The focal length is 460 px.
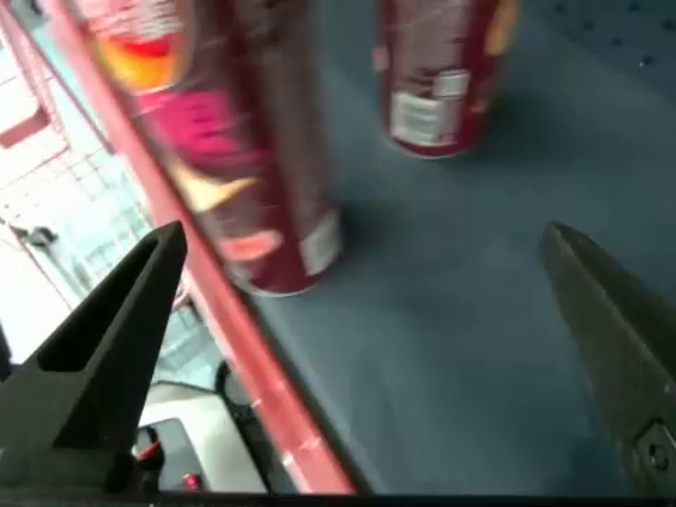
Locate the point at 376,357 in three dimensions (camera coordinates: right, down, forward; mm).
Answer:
(19, 50, 223)

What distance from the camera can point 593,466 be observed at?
0.644 feet

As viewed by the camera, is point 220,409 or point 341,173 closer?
point 341,173

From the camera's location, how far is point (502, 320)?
0.749 ft

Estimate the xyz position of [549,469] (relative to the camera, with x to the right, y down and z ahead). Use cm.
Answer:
(9.0, 9.2, 19.6)

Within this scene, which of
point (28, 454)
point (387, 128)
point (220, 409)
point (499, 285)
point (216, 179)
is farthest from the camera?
point (220, 409)

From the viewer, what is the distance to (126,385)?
8.9 centimetres

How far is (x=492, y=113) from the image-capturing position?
0.955 feet

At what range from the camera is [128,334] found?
9.1 centimetres

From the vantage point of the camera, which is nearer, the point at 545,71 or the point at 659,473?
the point at 659,473

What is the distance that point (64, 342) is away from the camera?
0.083 m

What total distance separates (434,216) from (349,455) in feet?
0.436

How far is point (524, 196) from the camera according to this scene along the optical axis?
10.27 inches

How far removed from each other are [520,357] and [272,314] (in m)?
0.123

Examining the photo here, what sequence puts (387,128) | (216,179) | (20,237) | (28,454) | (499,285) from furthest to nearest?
1. (20,237)
2. (387,128)
3. (499,285)
4. (216,179)
5. (28,454)

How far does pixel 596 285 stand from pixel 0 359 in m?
0.471

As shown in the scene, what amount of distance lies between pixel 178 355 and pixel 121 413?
119.1cm

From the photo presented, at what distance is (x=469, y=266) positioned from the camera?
0.796 feet

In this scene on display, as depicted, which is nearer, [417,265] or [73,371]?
[73,371]

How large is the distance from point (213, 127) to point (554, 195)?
200 mm

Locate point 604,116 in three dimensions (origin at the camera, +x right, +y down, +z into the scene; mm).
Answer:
(163, -84, 284)

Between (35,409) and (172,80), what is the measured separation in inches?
3.50

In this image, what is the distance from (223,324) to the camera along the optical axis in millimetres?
251
